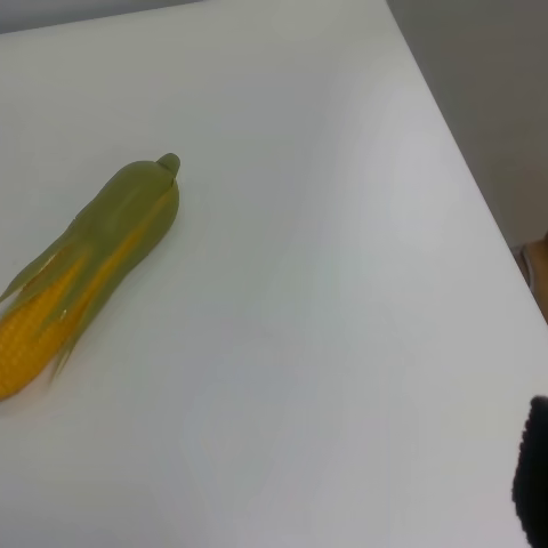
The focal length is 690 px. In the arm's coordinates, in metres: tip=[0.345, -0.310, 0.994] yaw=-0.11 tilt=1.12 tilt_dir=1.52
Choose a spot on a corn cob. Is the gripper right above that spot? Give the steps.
Corn cob: at (79, 277)
Spot straight below the gripper: below the image
Offset right in the image ≈ -0.099 m
Offset up in the image ≈ 0.209 m
Image right, in the arm's axes = (cos(yaw), sin(yaw)) = (cos(-0.11), sin(-0.11)) = (0.994, -0.110)
Image up, in the arm's axes = (-sin(yaw), cos(yaw)) = (0.110, 0.994)
Move = offset right × image right + offset up × image up = -0.099 × (0.994, -0.110) + 0.209 × (0.110, 0.994) = (-0.075, 0.219) m
Goal = tip + move = (0.345, -0.310) + (-0.075, 0.219) = (0.270, -0.091) m
Distance to move = √((-0.075)² + 0.219²) = 0.231 m
Lined up (within 0.02 m)? 0.231 ≥ 0.02, so no
